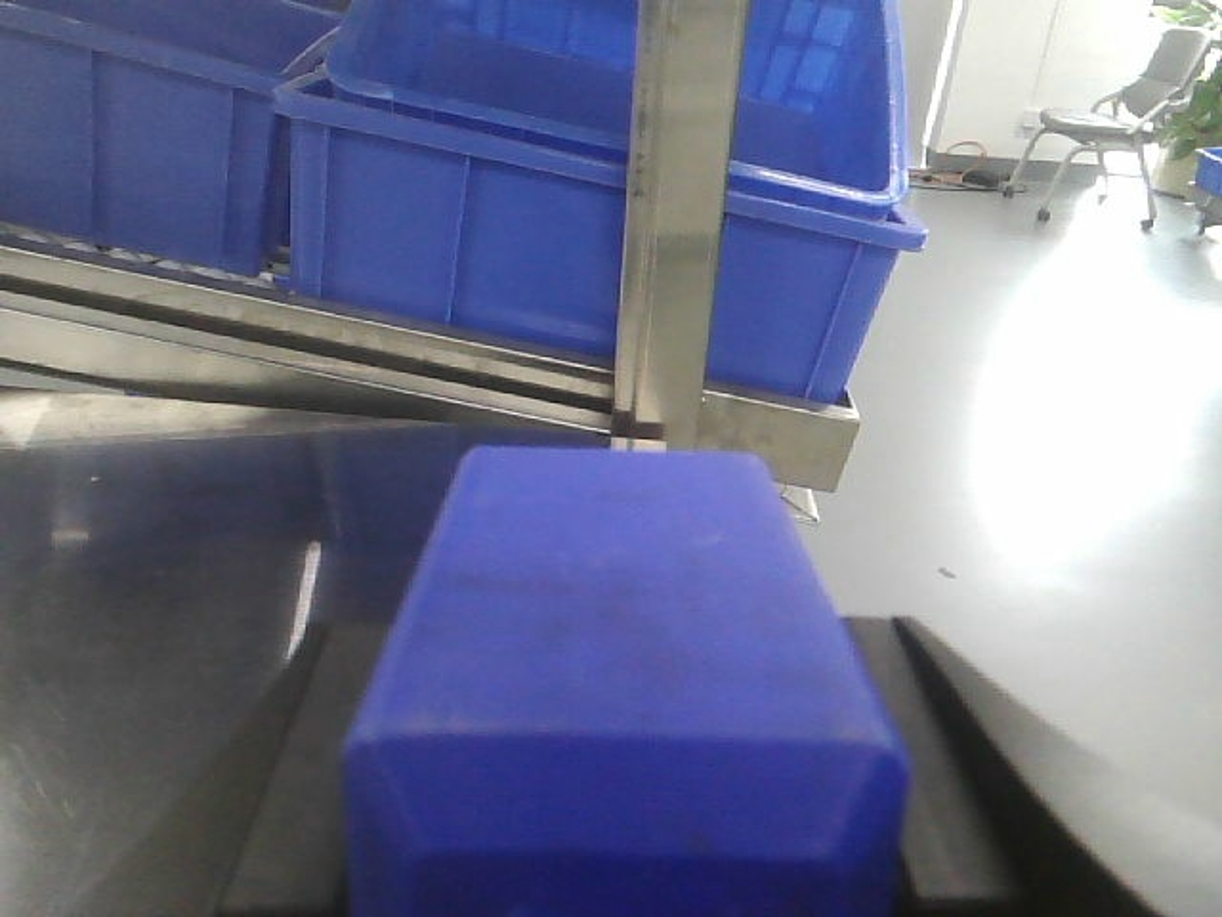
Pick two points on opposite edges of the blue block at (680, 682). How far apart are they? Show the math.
Real span ≈ 4.1 cm
Edge pixels: (373, 682), (869, 682)
Span in pixels = 869 - 373 = 496 px
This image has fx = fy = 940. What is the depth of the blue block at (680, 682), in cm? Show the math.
Distance from the camera = focal length · real span / span in pixels = 940 · 4.1 / 496 = 7.8 cm
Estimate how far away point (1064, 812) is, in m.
0.073
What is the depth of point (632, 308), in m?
0.649
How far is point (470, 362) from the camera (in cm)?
72.0
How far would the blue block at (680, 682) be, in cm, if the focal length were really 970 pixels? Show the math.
Distance from the camera = focal length · real span / span in pixels = 970 · 4.1 / 496 = 8.0 cm
